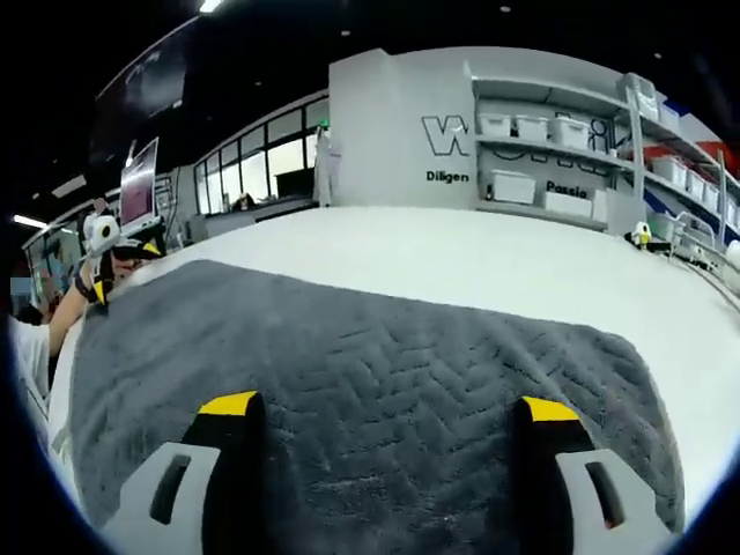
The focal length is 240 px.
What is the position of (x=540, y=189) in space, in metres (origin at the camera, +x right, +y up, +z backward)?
(1.571, 1.007, -1.945)

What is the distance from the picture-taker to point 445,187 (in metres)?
2.398

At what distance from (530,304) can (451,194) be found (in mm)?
2481

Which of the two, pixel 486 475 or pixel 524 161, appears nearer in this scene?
pixel 486 475

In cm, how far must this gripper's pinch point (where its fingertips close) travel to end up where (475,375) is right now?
4.4

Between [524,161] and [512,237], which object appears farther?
[524,161]

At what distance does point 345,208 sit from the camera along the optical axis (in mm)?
1051

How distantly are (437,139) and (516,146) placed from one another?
32.74 inches

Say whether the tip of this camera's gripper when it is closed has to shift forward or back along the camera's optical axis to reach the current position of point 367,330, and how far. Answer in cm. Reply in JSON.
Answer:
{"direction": "forward", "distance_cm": 5.5}

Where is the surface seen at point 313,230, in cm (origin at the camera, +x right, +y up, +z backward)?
(-18.1, 15.1, -60.1)

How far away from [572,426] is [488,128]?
2.221 m

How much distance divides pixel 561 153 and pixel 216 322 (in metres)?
2.527

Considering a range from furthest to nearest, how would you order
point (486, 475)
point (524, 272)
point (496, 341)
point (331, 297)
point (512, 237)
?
point (512, 237), point (524, 272), point (331, 297), point (496, 341), point (486, 475)

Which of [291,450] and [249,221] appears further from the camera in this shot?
[249,221]

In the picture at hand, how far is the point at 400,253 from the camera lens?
1.241 feet

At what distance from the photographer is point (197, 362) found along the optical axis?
5.66 inches

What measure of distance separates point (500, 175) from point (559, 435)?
2.201 meters

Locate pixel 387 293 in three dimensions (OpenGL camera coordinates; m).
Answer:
(0.004, -0.004, -0.252)

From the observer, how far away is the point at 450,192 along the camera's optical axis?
239.7cm

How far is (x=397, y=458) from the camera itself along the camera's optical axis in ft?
0.290

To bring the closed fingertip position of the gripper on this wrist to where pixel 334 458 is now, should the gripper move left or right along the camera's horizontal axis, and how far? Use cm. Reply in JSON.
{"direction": "left", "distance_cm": 3.3}

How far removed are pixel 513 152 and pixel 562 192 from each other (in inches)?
25.21

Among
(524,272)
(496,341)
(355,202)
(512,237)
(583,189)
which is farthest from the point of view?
(355,202)

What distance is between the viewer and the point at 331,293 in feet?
0.803

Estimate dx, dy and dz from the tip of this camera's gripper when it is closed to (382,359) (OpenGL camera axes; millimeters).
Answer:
(-13, 11, -25)

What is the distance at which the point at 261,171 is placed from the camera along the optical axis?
396.2cm

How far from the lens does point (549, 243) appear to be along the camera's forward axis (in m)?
0.441
